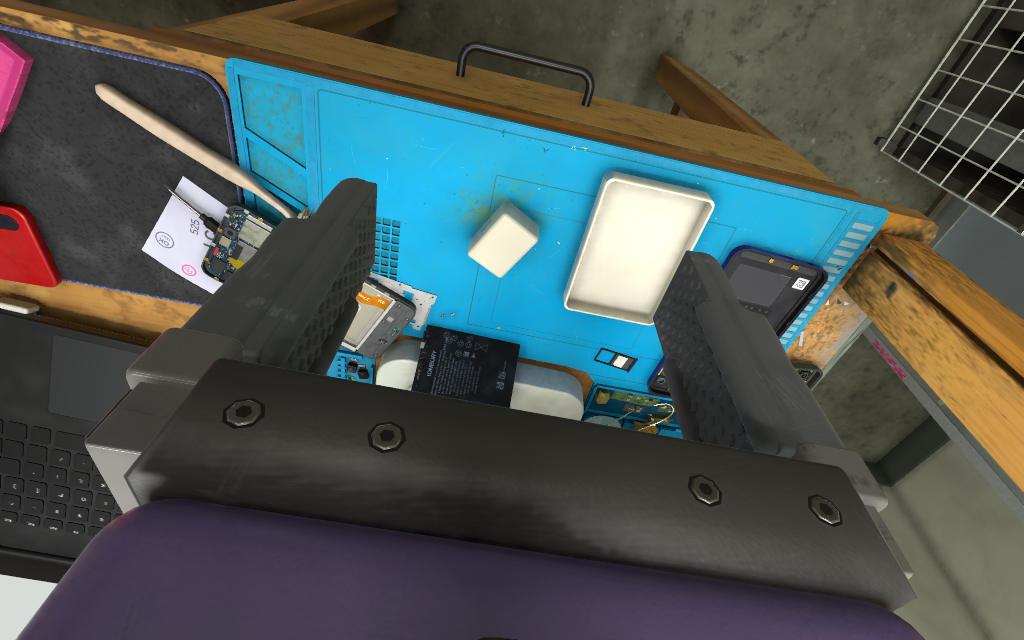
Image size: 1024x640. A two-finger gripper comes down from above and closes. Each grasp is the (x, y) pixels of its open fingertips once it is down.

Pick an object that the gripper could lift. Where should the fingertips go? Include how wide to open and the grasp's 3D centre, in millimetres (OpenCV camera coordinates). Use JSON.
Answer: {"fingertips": [[474, 211], [531, 255]], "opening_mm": 54, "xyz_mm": [-6, -63, 349]}

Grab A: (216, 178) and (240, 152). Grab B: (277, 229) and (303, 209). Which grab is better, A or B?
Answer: A

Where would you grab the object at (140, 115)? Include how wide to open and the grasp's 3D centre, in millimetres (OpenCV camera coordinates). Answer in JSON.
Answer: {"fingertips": [[197, 169], [212, 132]], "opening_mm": 32, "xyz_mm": [-209, -115, 325]}

